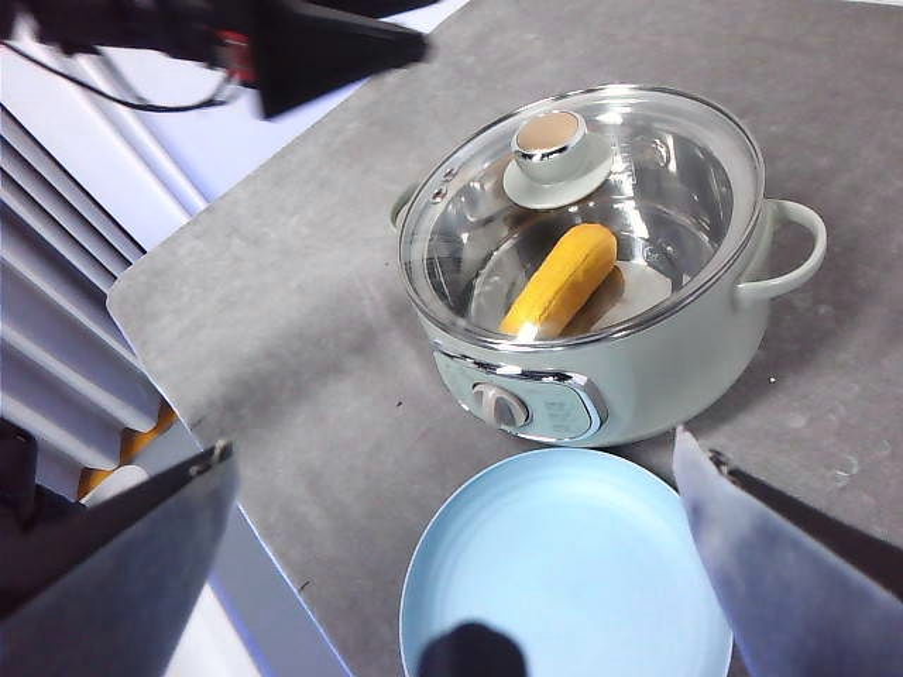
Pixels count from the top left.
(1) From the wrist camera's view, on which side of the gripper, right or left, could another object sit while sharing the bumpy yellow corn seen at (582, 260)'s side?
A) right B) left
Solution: A)
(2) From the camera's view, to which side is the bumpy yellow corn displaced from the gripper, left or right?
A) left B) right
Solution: B)
